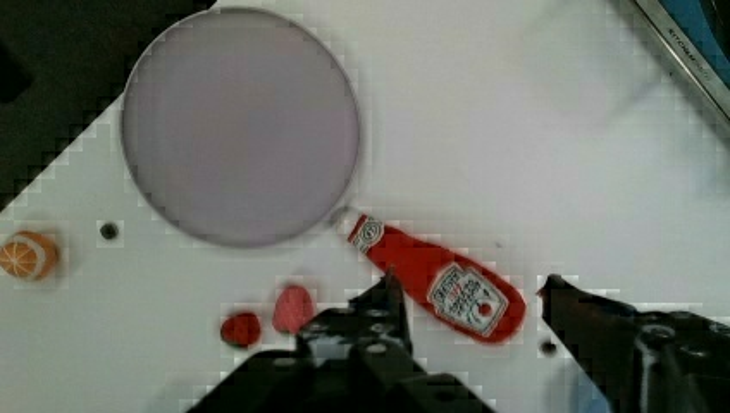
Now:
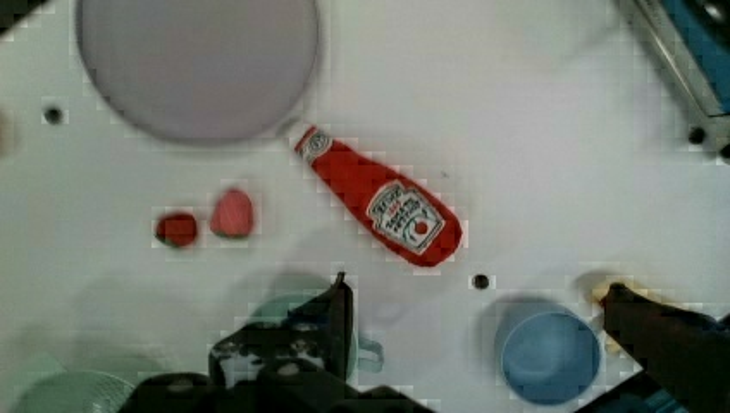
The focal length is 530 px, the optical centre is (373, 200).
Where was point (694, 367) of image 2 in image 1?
on the gripper
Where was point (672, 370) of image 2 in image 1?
on the gripper
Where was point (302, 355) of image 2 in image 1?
on the gripper
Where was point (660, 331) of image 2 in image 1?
on the gripper
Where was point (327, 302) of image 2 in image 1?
on the gripper
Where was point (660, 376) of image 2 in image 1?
on the gripper
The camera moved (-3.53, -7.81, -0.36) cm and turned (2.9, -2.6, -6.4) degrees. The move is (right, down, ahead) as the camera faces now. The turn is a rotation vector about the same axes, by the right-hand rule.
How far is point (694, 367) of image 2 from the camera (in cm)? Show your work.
Match in image 1: it moves with the camera, so can't triangulate
Depth ≈ 12.5 cm
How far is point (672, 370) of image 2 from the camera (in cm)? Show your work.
Match in image 1: it moves with the camera, so can't triangulate
Depth ≈ 13.4 cm
